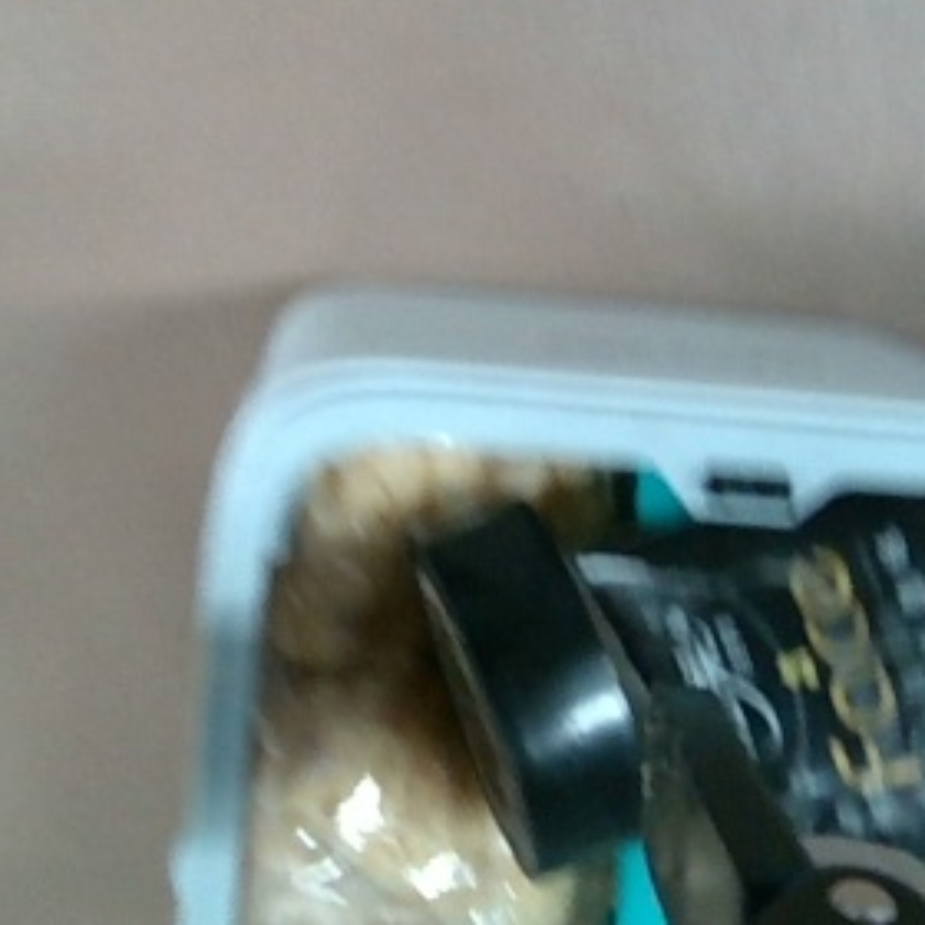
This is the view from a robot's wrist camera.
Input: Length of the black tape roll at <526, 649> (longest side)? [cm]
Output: I'd say 4.9 centimeters.
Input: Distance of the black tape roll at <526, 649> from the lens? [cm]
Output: About 18.9 centimeters.
